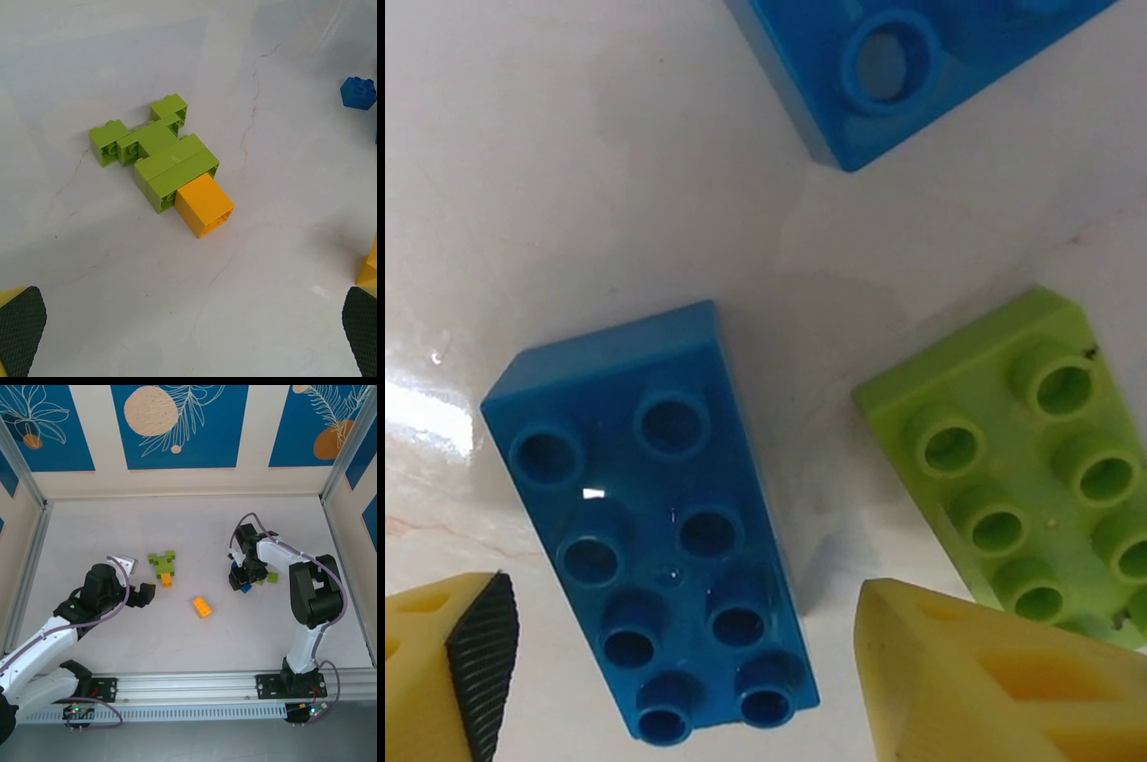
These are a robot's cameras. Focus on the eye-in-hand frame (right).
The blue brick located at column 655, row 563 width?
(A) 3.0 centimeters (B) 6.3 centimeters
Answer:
A
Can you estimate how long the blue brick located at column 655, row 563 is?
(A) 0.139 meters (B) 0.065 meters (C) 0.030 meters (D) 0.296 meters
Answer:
B
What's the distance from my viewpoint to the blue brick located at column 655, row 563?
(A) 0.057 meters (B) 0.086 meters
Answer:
B
